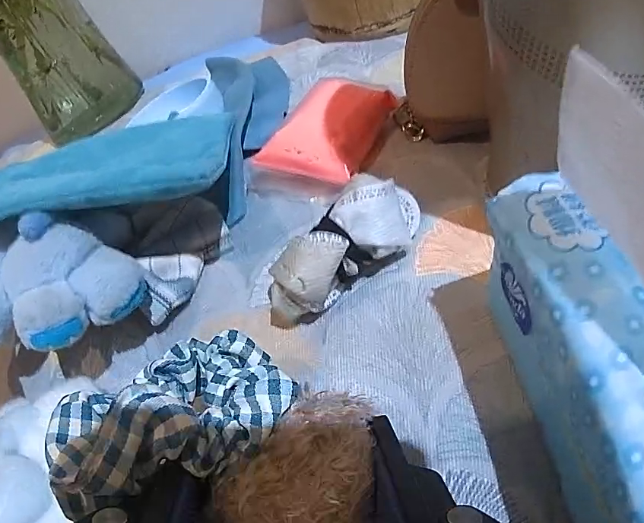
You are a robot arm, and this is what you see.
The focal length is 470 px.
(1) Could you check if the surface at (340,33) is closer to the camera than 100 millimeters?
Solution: nope
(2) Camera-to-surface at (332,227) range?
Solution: about 152 millimeters
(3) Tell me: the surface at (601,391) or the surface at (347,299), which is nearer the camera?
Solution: the surface at (601,391)
